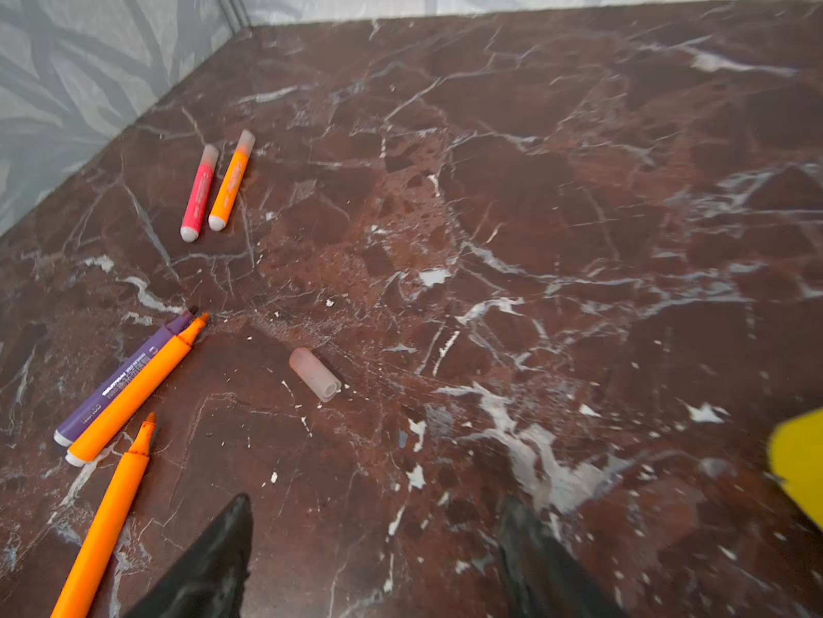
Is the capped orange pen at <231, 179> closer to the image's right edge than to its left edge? No
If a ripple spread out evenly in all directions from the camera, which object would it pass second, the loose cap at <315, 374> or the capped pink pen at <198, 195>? The capped pink pen
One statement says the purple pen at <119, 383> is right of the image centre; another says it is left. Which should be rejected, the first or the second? The first
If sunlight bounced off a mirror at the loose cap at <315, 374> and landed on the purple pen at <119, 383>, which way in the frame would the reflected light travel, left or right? Left
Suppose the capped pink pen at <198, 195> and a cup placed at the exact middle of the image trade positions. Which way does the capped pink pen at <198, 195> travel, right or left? Right
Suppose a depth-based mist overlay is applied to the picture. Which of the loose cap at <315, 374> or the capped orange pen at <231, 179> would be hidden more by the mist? The capped orange pen
